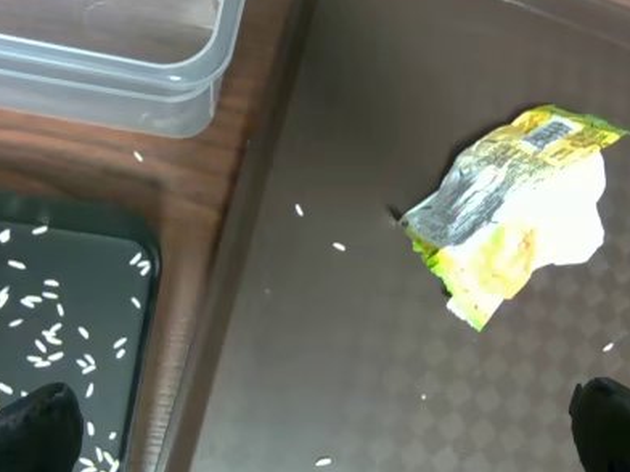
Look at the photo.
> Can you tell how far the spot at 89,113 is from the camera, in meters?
0.264 m
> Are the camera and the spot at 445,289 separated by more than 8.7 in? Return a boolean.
True
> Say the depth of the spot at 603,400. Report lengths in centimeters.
8.6 cm
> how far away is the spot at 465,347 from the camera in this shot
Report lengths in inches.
11.1 in
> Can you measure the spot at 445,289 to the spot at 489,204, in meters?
0.056 m
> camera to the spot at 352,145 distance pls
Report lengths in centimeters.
28.8 cm
